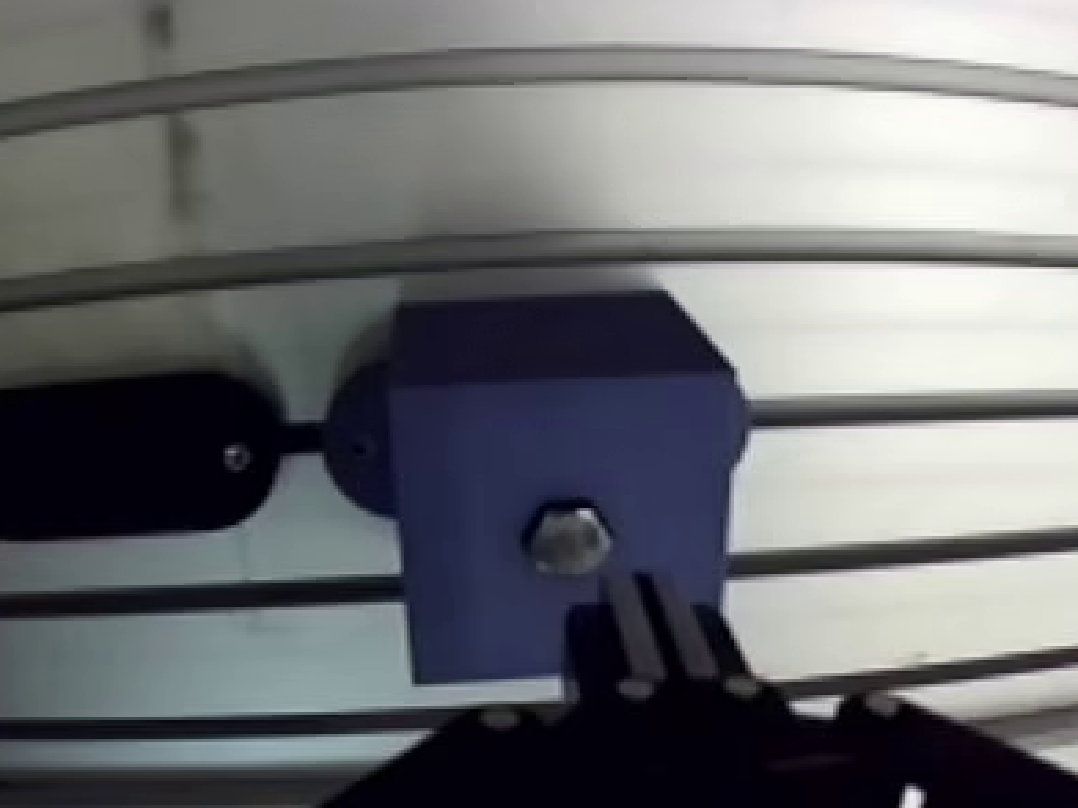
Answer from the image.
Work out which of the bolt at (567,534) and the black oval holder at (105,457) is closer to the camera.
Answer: the bolt
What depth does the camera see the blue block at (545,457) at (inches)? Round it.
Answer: 9 inches
